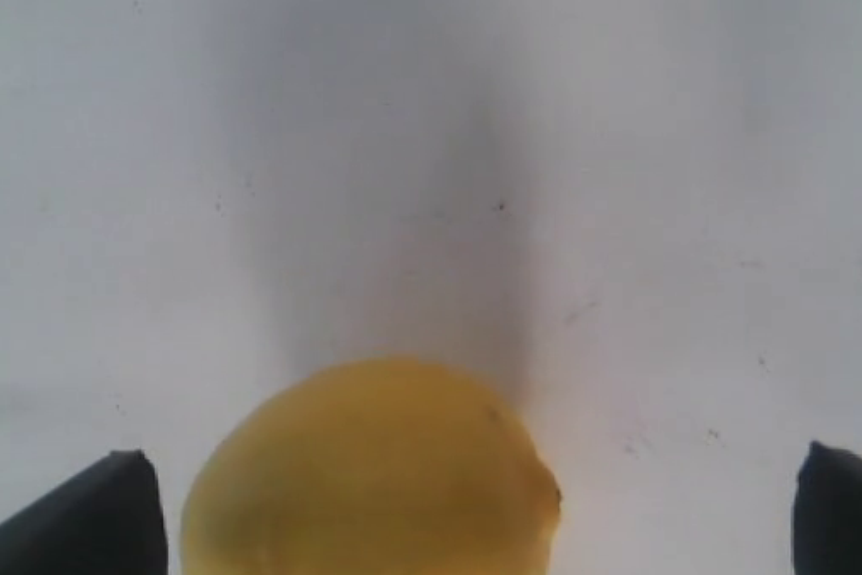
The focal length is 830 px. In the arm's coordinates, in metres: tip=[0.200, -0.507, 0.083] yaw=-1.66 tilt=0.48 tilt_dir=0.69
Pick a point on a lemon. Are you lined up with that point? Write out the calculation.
Lemon: at (368, 536)
Where the gripper would land: (497, 496)
Error right in the image ~ -0.016 m
Error up in the image ~ -0.004 m
Image right, in the arm's axes = (cos(yaw), sin(yaw)) = (cos(-1.66), sin(-1.66)) = (-0.089, -0.996)
Image up, in the arm's axes = (-sin(yaw), cos(yaw)) = (0.996, -0.089)
Move = error right * image right + error up * image up = -0.016 * (-0.089, -0.996) + (-0.004) * (0.996, -0.089) = (-0.003, 0.016) m
Goal = tip + move = (0.200, -0.507) + (-0.003, 0.016) = (0.197, -0.491) m
Distance to move = sqrt((-0.003)**2 + 0.016**2) = 0.016 m
Lined up (within 0.02 m)? 0.016 < 0.02, so yes
